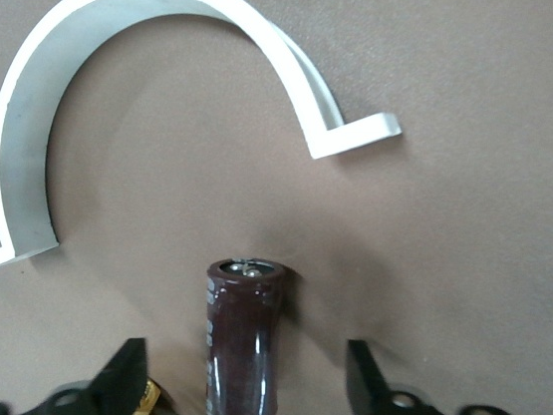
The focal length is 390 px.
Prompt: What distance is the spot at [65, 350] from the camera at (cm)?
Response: Somewhere near 20.7 cm.

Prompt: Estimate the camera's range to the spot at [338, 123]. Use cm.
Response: Somewhere near 14.0 cm.

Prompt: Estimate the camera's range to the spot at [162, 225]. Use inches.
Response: 6.9 in.

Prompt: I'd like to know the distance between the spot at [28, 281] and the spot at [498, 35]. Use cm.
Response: Approximately 24.6 cm.

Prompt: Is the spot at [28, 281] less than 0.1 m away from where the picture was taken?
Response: no

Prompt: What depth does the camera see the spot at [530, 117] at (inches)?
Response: It's about 4.9 in away.

